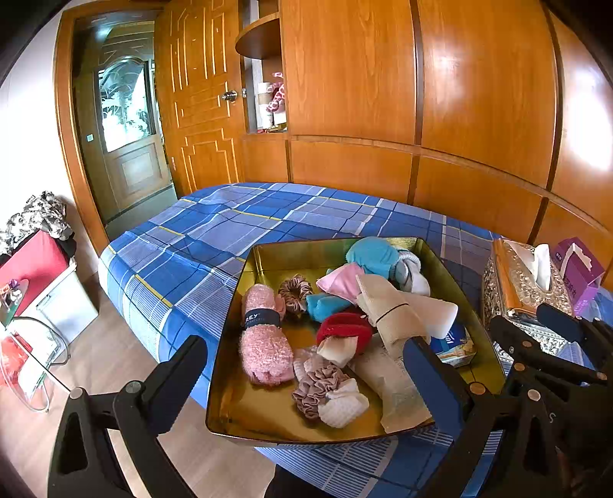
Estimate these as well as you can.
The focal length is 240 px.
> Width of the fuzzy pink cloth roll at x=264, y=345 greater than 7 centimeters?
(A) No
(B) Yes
(A) No
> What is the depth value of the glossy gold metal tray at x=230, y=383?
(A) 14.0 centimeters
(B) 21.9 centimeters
(B) 21.9 centimeters
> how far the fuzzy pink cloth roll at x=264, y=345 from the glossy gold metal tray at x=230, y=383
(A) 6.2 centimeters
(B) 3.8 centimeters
(A) 6.2 centimeters
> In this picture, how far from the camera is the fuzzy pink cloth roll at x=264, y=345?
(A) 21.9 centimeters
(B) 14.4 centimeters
(A) 21.9 centimeters
